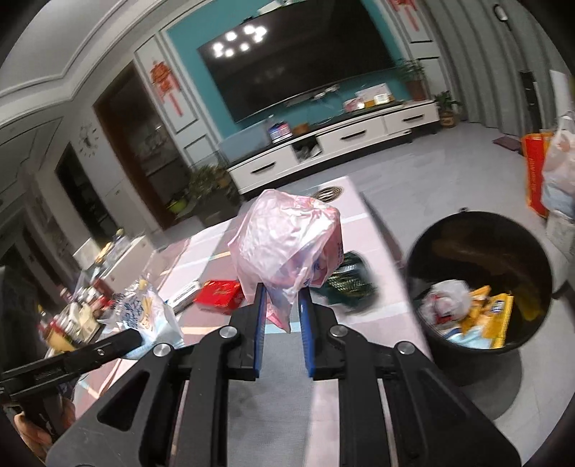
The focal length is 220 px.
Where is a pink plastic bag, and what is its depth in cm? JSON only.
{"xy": [286, 245], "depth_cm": 10.3}
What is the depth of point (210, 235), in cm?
62.9
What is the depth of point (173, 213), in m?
3.05
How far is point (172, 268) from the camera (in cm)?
57.2
